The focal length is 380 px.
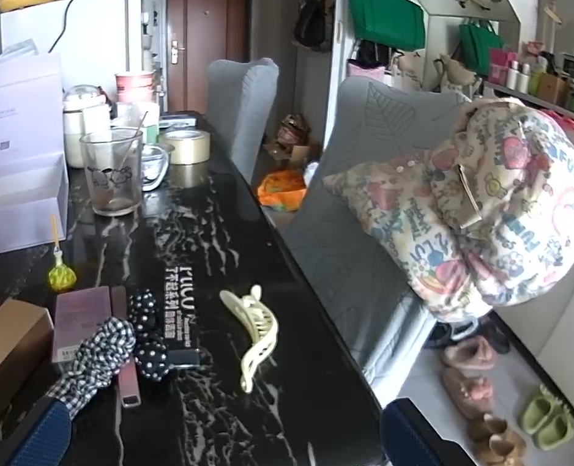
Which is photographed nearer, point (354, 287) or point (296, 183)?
point (354, 287)

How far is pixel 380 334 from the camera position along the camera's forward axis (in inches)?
18.50

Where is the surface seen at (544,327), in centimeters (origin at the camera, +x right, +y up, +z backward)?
(109.2, -33.2, -126.7)

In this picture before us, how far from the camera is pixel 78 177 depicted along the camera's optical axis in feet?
2.018

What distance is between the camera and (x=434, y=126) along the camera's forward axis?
1.756ft

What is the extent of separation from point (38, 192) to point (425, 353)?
1.385m

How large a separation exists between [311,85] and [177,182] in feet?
7.247

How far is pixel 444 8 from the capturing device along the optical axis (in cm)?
202.6

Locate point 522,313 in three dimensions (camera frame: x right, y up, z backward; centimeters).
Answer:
(105.2, -30.1, -140.4)

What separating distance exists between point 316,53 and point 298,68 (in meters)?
0.575

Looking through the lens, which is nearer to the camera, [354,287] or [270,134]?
[354,287]

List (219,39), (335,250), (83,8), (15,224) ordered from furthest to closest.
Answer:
(219,39) > (83,8) > (335,250) > (15,224)

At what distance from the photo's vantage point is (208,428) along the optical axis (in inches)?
8.61

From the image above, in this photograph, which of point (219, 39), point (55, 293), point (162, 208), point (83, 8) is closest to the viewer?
point (55, 293)

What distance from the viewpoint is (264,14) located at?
334.4 centimetres

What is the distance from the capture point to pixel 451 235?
38.3cm

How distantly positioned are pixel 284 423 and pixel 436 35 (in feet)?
8.492

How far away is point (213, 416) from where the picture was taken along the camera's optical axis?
229 mm

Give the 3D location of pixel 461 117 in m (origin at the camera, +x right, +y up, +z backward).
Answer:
(0.226, 0.152, -0.434)

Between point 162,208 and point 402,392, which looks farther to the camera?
point 402,392

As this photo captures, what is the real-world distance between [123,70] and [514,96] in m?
1.575

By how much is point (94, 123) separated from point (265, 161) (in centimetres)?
222.9

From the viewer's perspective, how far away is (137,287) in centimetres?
34.4
